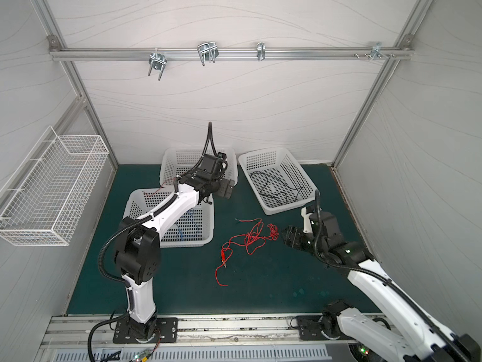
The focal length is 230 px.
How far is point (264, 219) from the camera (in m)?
0.980
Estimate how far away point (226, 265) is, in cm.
89.1
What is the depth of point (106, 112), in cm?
103.1
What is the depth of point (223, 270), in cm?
88.0
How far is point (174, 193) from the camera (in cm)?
59.9
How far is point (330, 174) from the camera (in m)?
1.224
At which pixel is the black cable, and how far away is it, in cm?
(274, 187), 114.3 cm
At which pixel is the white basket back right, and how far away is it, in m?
(275, 181), 1.171 m
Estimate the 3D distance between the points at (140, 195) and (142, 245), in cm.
55.0
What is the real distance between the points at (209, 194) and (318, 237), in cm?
32.3
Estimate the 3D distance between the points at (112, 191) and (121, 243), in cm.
71.4
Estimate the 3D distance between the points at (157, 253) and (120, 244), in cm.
8.3
